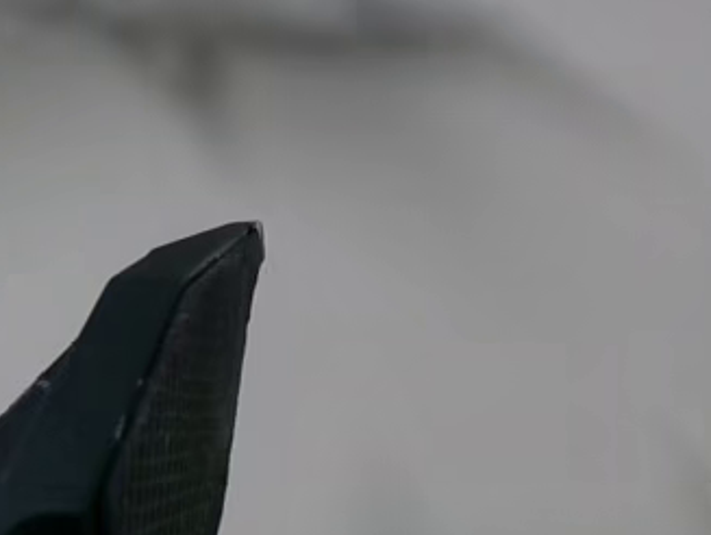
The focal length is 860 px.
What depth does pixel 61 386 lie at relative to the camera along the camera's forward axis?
2.71 inches

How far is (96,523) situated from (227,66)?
0.23 m

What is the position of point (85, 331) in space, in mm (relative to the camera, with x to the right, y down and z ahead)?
(-22, 5, 74)

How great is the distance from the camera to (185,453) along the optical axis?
77 mm

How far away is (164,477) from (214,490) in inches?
0.62

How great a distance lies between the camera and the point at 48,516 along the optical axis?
0.198 ft

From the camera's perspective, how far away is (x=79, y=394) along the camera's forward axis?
68 millimetres

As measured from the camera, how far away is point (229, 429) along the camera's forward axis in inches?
3.65

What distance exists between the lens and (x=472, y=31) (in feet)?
0.92

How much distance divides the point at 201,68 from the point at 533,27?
112 mm

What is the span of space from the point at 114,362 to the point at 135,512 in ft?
0.04

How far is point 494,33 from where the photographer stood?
0.28m

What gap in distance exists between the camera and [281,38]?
28.0 cm

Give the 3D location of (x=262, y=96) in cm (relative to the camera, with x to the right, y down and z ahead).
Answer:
(-2.9, -5.3, 26.4)

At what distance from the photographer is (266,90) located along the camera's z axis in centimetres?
26.6

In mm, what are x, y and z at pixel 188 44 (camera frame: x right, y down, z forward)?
(-55, -73, 280)

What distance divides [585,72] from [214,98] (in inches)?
4.67
